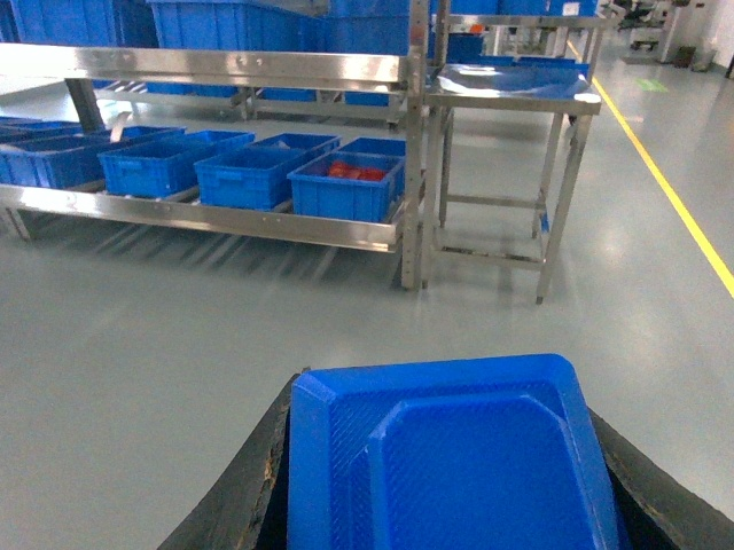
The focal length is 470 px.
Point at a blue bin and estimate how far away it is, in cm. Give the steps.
Location: (322, 195)
Edges: (290, 180), (394, 190)
Apparent size = sqrt((394 - 290)^2 + (190 - 180)^2) = 104 px
True size ≈ 37.7 cm
Distance = focal length * true size / apparent size = 470 * 37.7 / 104 = 170.4 cm
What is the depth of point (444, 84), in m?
1.682
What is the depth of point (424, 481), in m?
0.064
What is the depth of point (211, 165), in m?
1.791
